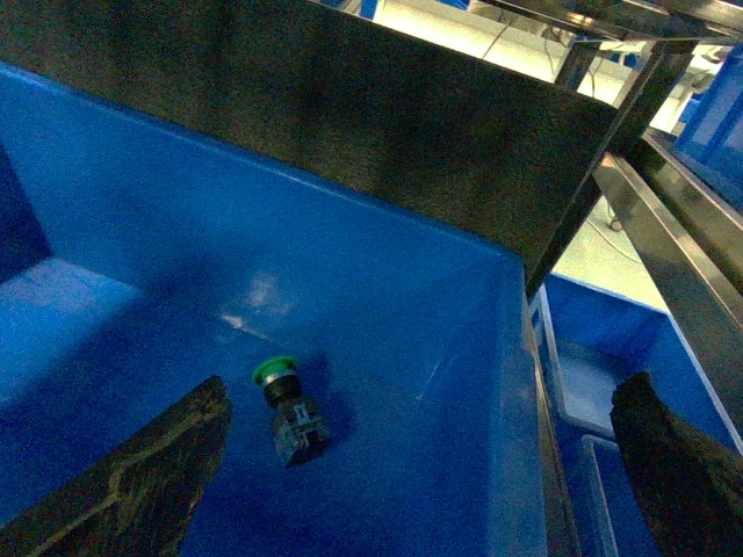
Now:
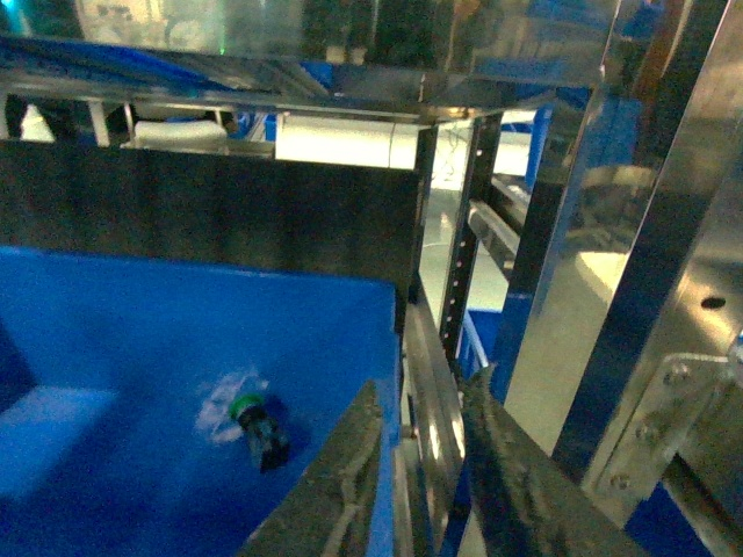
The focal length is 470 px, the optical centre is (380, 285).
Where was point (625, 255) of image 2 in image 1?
out of view
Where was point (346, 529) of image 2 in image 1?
on the gripper
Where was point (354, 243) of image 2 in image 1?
[484, 187]
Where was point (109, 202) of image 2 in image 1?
[163, 42]
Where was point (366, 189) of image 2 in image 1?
[529, 114]
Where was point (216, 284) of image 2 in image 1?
[283, 196]
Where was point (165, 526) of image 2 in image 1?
hidden
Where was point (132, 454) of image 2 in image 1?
[140, 377]
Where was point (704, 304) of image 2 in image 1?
out of view
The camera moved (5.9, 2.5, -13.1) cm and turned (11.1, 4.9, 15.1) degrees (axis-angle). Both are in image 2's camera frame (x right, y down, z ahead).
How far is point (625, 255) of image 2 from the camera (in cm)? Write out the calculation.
Same point in image 1: out of view, so can't triangulate
Estimated depth ≈ 19.4 cm
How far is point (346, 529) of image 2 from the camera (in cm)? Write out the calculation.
Same point in image 1: it moves with the camera, so can't triangulate
Estimated depth ≈ 6.4 cm
